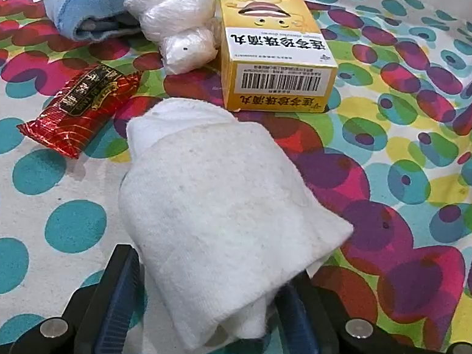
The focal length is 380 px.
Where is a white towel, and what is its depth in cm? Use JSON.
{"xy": [224, 222], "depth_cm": 9.0}
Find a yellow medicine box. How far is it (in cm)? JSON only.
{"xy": [278, 63], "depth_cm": 15.8}
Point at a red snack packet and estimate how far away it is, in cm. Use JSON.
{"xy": [95, 93], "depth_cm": 15.9}
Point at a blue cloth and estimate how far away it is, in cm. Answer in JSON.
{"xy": [85, 11], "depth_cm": 18.2}
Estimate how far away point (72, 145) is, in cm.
14.6
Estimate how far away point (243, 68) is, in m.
0.16
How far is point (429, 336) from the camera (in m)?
0.10
